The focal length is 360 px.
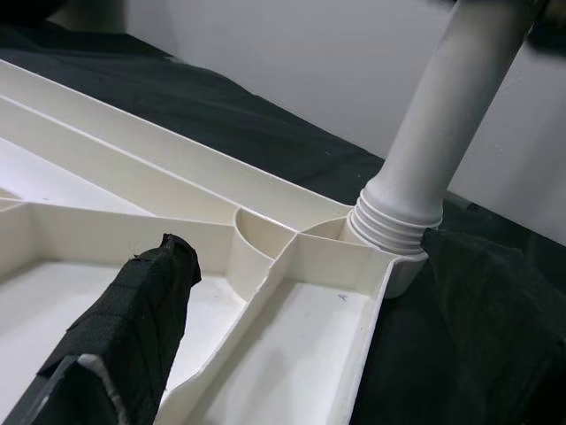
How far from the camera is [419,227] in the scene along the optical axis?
0.719 feet

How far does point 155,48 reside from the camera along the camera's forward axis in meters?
0.804

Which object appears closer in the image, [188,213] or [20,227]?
[20,227]

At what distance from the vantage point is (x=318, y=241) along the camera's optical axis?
0.730 feet

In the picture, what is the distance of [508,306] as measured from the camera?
0.221ft

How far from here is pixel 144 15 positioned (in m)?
0.823

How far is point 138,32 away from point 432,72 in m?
0.833

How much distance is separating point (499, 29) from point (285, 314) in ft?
0.608

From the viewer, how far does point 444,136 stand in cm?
20.3

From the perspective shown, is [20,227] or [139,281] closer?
[139,281]

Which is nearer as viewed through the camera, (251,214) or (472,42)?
(472,42)

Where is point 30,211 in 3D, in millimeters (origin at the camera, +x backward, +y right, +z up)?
(-183, -129, 1)

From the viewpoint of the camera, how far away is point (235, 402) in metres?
0.153

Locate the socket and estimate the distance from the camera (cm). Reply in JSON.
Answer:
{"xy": [407, 272], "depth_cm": 23.1}

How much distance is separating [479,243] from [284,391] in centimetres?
11.8

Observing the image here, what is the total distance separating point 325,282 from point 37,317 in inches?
6.14

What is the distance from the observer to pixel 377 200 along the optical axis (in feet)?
0.736

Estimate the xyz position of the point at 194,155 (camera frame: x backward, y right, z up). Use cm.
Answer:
(-28.0, -7.0, 4.4)
